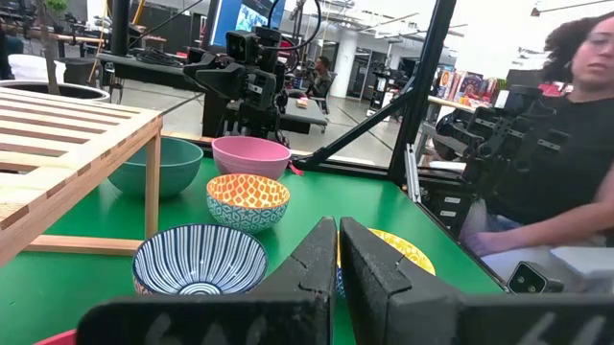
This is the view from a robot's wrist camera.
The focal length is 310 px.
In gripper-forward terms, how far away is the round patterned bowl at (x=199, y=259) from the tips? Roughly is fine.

The round patterned bowl at (x=199, y=259): 184 millimetres.

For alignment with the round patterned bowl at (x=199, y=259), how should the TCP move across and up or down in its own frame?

Move 129 millimetres to the left and 142 millimetres down.

